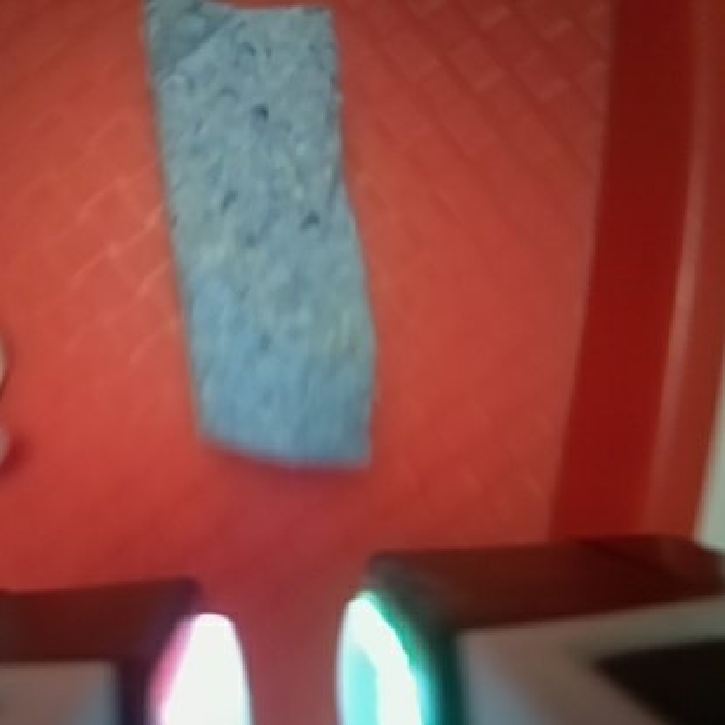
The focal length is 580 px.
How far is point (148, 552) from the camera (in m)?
0.098
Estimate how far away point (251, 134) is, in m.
0.074
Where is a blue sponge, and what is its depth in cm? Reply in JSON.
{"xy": [270, 261], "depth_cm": 7.5}
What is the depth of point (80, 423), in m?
0.095
